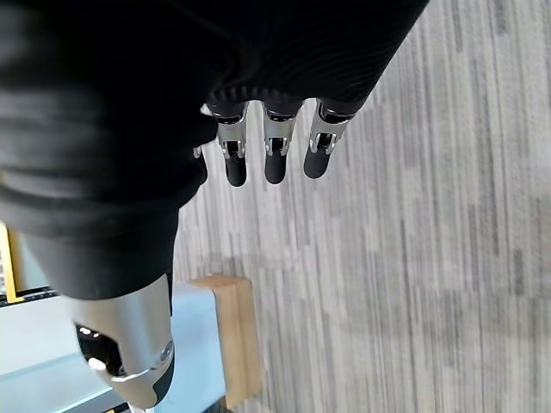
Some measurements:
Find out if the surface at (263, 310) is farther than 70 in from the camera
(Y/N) N
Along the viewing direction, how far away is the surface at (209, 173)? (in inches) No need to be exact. 40 in
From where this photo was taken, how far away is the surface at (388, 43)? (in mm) 69 mm
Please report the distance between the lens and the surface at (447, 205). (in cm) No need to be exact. 49 cm
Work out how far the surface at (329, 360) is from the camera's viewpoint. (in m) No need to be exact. 0.73 m
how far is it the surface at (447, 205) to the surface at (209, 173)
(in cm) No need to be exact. 76 cm
